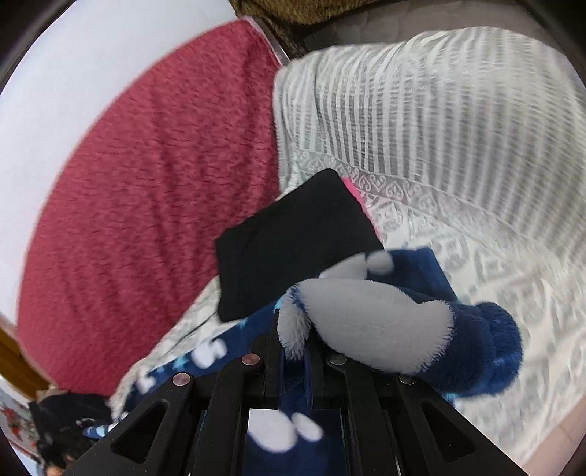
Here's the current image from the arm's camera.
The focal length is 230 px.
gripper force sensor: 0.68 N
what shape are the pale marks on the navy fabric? rounded spots
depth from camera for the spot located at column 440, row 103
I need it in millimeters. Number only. 173
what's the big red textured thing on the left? a red cushion
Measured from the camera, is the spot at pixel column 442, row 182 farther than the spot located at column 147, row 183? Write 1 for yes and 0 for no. 0
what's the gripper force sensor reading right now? the gripper force sensor reads 0.68 N.
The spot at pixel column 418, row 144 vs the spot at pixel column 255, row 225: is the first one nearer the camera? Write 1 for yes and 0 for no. 1
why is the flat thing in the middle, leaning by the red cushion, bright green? it isn't green, it's black.
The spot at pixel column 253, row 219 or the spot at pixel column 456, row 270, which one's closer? spot at pixel column 456, row 270
